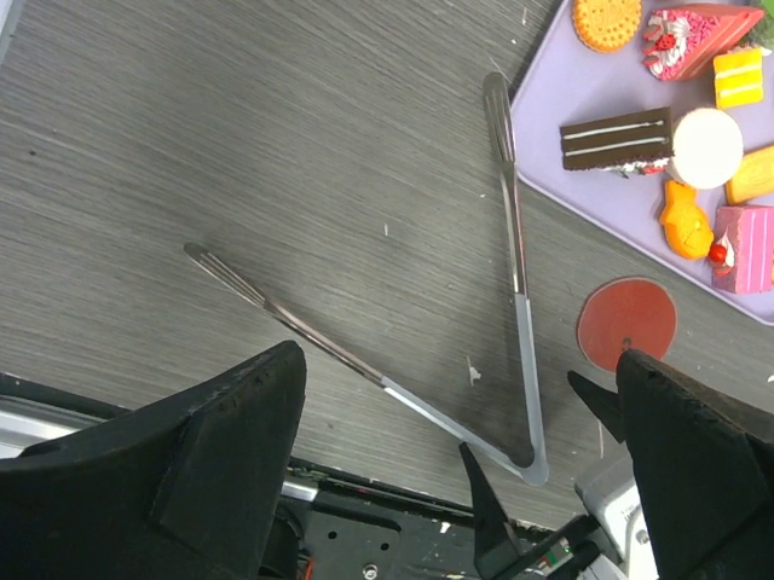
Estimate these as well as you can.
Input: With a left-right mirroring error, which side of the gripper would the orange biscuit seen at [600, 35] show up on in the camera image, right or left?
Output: left
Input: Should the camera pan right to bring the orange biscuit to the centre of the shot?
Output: yes
